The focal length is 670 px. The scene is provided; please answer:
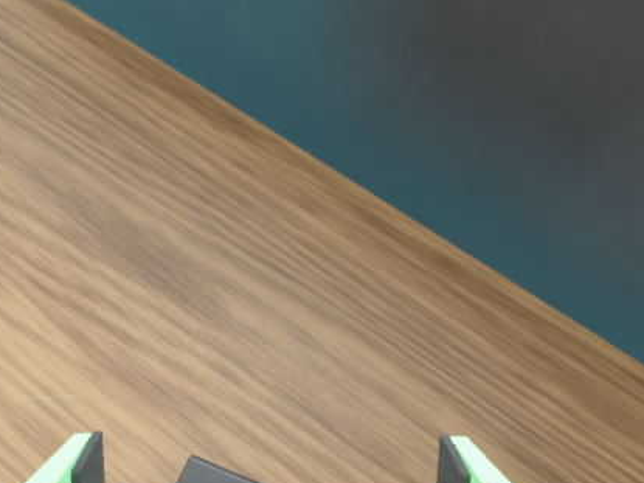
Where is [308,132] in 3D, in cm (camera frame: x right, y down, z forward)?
(-1.5, -10.9, 69.0)

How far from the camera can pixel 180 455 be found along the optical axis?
0.340m

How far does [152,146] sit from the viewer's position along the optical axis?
474 mm

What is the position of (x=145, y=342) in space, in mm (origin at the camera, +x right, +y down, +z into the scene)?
(-101, 58, 378)

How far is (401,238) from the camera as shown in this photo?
458mm

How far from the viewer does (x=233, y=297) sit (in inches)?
16.01

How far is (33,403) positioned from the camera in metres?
0.344

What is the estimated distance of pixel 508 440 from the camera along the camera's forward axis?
1.240ft

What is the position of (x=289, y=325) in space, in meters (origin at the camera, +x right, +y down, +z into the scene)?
(-0.020, 0.050, 0.401)

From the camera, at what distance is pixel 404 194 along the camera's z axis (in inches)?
26.04

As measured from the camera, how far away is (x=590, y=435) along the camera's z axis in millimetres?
389

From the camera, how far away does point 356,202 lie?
1.548ft
